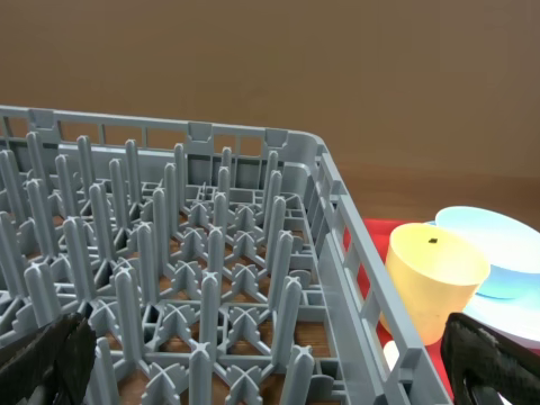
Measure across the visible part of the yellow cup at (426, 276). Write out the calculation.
True size ≈ 6.8 cm
Opposite edges: (389, 246), (463, 306)
Size in the image = √((463 − 389)² + (306 − 246)²) = 95 px
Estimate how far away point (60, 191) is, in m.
0.368
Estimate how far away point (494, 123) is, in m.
0.599
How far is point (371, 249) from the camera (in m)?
0.255
